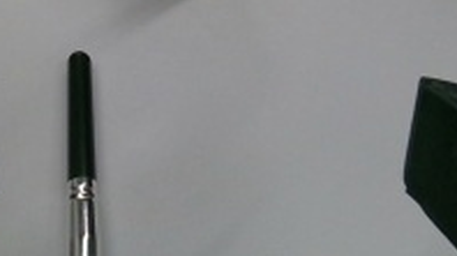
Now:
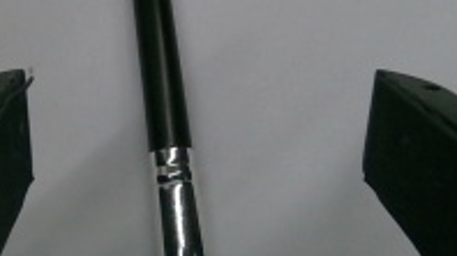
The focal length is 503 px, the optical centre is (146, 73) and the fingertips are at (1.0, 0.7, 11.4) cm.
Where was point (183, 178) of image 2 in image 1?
[88, 198]
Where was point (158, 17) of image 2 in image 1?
[81, 104]
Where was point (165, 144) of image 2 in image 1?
[78, 174]
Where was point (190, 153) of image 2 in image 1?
[94, 184]
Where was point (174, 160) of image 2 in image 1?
[83, 187]
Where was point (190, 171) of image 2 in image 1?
[93, 194]
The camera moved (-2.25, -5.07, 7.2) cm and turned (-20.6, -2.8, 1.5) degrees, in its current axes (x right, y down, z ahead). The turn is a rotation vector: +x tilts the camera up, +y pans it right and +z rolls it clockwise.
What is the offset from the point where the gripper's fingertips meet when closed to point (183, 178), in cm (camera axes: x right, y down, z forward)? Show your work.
Match in image 1: (88, 198)
Lens distortion: small
Corrected for the turn = (88, 198) rotated by (20.6, 2.8, -1.5) degrees = (115, 15)
Disparity in y = 15 − 178 = -163 px
Pixels from centre = 15 − 73 = -58 px
Depth = (focal length × move down − pixels from centre × move ahead) / disparity = (503 × (-5.07) − (-58) × 7.2) / (-163) = (-2550.21 − (-417.6)) / (-163) = -2132.61 / (-163) = 13.1 cm
Right of the camera = (x − centre x) × depth / focal length = (183 − 146) × 13.1 / 503 = 1.0 cm
Down from the camera = (y − centre y) × depth / focal length = (178 − 73) × 13.1 / 503 = 2.7 cm
From the fingertips = (right, down, depth) − fingertips = (1.0, 2.7, 13.1) − (1.0, 0.7, 11.4) = (0.0, 2.0, 1.7) cm
Is that point where the fingertips would close? no
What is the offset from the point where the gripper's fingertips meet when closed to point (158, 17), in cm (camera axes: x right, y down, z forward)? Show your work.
Match in image 1: (81, 104)
Lens distortion: small
Corrected for the turn = (81, 104) rotated by (20.6, 2.8, -1.5) degrees = (102, -80)
Disparity in y = -80 − 17 = -97 px
Pixels from centre = -80 − 73 = -153 px
Depth = (focal length × move down − pixels from centre × move ahead) / disparity = (503 × (-5.07) − (-153) × 7.2) / (-97) = (-2550.21 − (-1101.6)) / (-97) = -1448.61 / (-97) = 14.9 cm
Right of the camera = (x − centre x) × depth / focal length = (158 − 146) × 14.9 / 503 = 0.4 cm
Down from the camera = (y − centre y) × depth / focal length = (17 − 73) × 14.9 / 503 = -1.7 cm
From the fingertips = (right, down, depth) − fingertips = (0.4, -1.7, 14.9) − (1.0, 0.7, 11.4) = (-0.6, -2.4, 3.5) cm
Is that point where the fingertips would close? no
